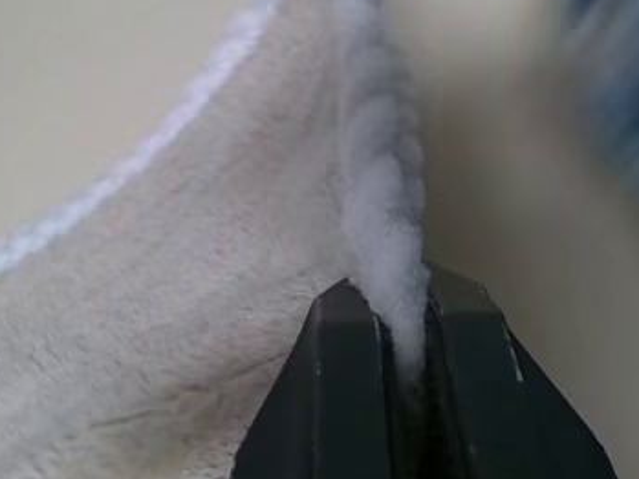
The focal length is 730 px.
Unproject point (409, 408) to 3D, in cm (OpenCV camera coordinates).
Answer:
(0.9, 1.7, 7.5)

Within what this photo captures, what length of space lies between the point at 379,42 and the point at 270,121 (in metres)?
0.030

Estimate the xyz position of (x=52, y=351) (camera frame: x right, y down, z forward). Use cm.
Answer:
(-5.1, 2.2, 13.8)

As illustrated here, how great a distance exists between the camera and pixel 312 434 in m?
0.065

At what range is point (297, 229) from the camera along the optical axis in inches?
4.79

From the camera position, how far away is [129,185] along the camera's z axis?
0.489ft

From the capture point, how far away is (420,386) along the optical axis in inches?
2.95

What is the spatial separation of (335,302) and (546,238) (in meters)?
0.060

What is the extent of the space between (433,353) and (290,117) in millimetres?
72

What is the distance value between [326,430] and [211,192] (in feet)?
0.259

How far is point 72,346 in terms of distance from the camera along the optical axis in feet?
0.444

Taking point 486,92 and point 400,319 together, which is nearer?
point 400,319

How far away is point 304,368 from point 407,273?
0.017m

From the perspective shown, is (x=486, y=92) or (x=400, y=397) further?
(x=486, y=92)

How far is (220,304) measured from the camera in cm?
12.2

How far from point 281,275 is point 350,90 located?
32 millimetres

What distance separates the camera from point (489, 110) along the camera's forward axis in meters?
0.137

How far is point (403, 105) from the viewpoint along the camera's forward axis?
106mm

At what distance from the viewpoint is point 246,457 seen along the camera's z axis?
0.066 metres

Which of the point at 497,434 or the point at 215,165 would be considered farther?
the point at 215,165

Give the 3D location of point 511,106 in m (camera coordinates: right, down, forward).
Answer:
(0.036, -0.025, 0.137)
